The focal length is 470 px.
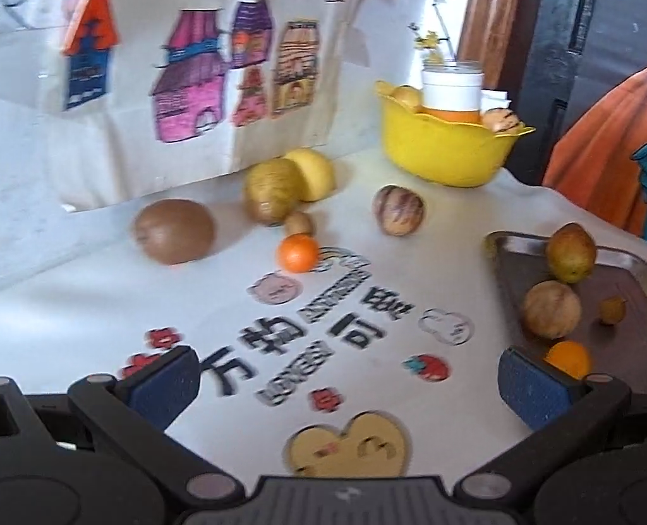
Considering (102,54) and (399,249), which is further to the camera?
(399,249)

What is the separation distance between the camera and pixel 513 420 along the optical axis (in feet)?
0.867

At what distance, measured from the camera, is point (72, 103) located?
0.897ft

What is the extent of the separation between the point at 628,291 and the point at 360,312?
0.296 m

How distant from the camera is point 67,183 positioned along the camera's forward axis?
0.926 feet

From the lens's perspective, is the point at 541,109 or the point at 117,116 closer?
the point at 117,116

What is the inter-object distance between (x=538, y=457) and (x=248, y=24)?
395 mm

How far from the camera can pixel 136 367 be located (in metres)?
0.254

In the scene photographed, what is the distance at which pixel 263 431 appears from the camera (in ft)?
0.774

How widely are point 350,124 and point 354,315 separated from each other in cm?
34.5

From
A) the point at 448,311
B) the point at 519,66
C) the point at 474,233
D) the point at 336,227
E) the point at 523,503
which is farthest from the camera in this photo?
the point at 519,66

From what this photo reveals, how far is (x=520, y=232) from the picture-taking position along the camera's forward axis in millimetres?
510

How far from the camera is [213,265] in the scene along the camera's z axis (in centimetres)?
35.8

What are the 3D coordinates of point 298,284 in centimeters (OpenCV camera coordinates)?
(-1.9, 1.7, 35.8)

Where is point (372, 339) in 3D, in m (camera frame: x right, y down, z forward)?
(0.033, 0.053, 0.317)

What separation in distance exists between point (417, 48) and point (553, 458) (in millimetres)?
684

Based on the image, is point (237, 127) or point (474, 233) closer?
point (237, 127)

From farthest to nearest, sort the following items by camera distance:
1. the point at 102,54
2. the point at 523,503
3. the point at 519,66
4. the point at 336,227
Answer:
the point at 519,66 → the point at 336,227 → the point at 102,54 → the point at 523,503

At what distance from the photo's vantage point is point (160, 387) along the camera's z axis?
108mm

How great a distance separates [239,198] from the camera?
1.511 ft

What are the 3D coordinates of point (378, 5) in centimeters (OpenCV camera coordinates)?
(6.8, -33.1, 53.6)

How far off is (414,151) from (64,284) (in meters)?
0.424

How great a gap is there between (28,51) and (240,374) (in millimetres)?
242
